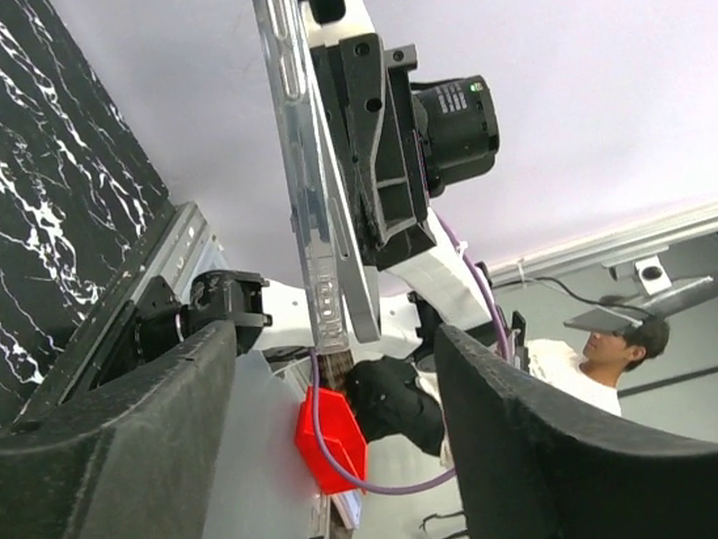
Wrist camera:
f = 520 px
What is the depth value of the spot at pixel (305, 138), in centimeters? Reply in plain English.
In this image, the depth of the spot at pixel (305, 138) is roughly 13.8cm.
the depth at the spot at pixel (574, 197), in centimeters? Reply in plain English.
The camera sees the spot at pixel (574, 197) at a depth of 79.2cm.
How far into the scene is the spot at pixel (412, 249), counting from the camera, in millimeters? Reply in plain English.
Along the camera's viewing axis, the spot at pixel (412, 249) is 436mm out.
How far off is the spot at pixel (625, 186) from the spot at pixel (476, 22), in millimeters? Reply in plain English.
The direct distance between the spot at pixel (476, 22) and the spot at pixel (625, 186) works out to 347mm.
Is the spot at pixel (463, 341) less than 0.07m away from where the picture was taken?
no
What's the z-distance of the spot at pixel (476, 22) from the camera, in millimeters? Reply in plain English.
From the viewpoint of this photo, the spot at pixel (476, 22) is 633mm away.
